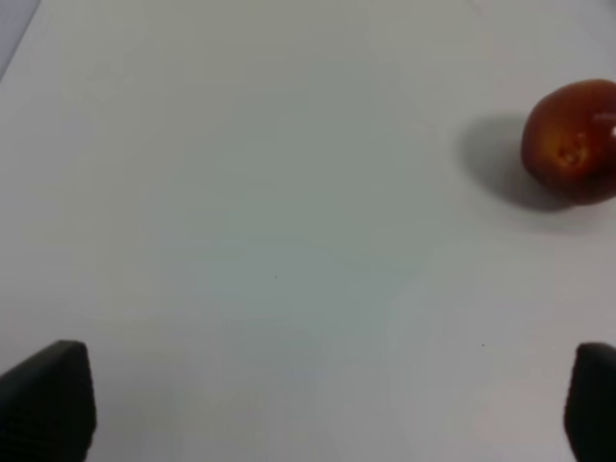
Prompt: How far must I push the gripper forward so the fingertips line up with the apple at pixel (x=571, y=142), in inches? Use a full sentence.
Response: Along the tool axis, the apple at pixel (x=571, y=142) sits beyond the tool tip by 9.6 inches.

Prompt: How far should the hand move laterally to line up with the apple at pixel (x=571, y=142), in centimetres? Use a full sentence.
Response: Seen from the wrist camera, the apple at pixel (x=571, y=142) is offset from the fingertips by 15.2 centimetres to the right.

